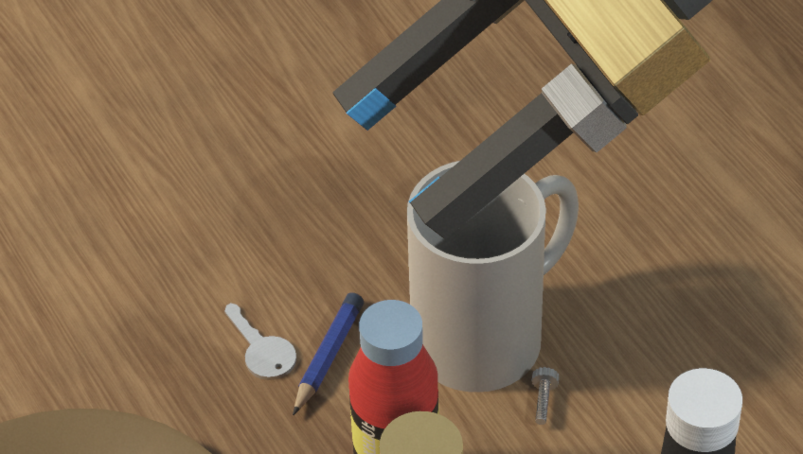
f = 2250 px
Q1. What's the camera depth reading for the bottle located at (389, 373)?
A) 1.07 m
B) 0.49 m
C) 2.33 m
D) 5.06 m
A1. A

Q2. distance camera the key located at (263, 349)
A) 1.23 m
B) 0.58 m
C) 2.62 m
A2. A

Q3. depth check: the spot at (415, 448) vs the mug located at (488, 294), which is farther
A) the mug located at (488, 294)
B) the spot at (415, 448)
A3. A

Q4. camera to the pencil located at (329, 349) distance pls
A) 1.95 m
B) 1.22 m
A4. B

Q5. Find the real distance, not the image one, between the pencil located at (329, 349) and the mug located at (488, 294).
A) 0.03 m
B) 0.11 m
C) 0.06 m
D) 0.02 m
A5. B

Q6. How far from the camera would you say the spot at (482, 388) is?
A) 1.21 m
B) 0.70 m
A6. A

